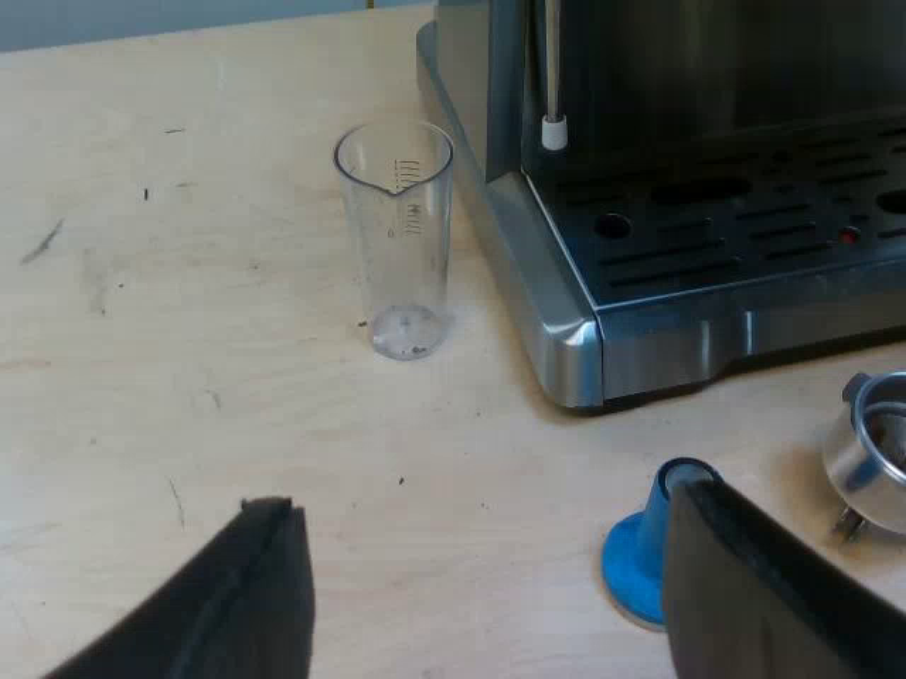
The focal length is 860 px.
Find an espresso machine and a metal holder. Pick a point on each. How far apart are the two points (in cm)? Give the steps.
Espresso machine: pixel (666, 304), depth ≈ 39.2 cm
Metal holder: pixel (874, 450), depth ≈ 32.7 cm
Offset in the image plane ≈ 8.7 cm
Depth offset = 39.2 - 32.7 = 6.5 cm
Total distance = sqrt(offset in the image plane^2 + depth offset^2) = sqrt(8.7^2 + 6.5^2) = 10.9 cm
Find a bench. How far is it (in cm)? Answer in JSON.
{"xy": [156, 369], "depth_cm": 43.8}
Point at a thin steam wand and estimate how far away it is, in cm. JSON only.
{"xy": [549, 70], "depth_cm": 40.6}
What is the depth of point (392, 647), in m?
0.34
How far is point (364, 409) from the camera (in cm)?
42.1
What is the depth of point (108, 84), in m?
0.62
